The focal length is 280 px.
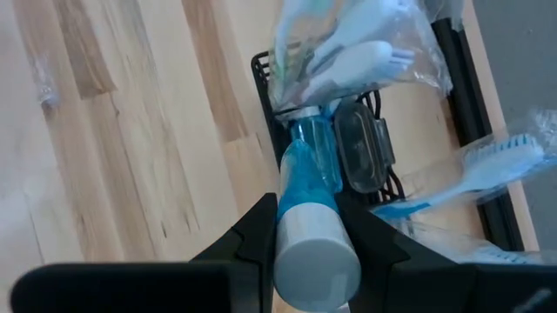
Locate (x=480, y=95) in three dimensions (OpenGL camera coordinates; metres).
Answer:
(0.183, 0.057, -0.254)

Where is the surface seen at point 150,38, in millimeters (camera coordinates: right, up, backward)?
(-133, 123, -290)

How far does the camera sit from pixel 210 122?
28.7cm

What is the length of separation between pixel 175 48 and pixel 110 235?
0.680 ft

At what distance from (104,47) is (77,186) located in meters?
0.150

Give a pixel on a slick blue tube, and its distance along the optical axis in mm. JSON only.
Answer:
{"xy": [306, 188], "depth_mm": 96}

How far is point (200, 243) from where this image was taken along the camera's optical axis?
0.952 feet

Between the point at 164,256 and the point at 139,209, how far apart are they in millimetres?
56

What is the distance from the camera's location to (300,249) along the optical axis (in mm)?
68

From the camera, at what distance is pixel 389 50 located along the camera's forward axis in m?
0.099

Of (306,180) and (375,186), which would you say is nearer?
(306,180)

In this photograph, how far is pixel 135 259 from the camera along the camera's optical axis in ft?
0.966

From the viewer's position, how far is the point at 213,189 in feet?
0.946

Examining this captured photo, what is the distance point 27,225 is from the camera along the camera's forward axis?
0.301m

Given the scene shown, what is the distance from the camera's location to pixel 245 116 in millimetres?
285

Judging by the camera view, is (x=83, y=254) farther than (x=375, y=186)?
Yes

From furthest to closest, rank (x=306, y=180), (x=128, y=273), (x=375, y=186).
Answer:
(x=375, y=186)
(x=306, y=180)
(x=128, y=273)

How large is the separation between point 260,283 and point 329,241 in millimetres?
19
